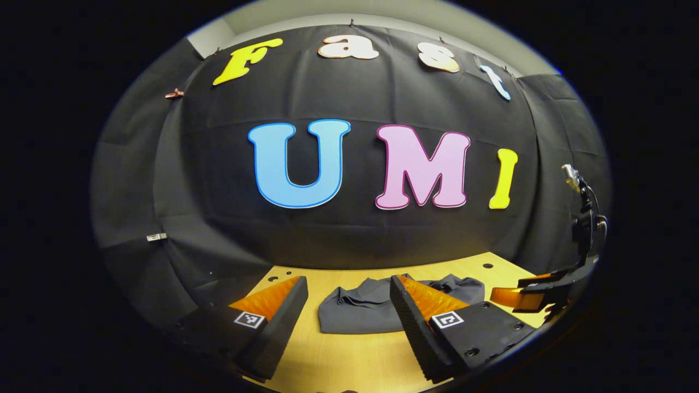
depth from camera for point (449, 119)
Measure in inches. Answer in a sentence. From where the picture was taken, point (449, 119) is about 20.1 inches away.
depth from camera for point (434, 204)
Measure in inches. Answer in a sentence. From where the picture was taken, point (434, 204) is about 22.8 inches away.
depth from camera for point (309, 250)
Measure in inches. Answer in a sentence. From where the picture was taken, point (309, 250) is about 25.2 inches away.
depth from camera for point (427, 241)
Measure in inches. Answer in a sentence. From where the picture was taken, point (427, 241) is about 24.8 inches away.
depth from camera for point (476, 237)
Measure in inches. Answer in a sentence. From where the picture was taken, point (476, 237) is about 24.8 inches away.
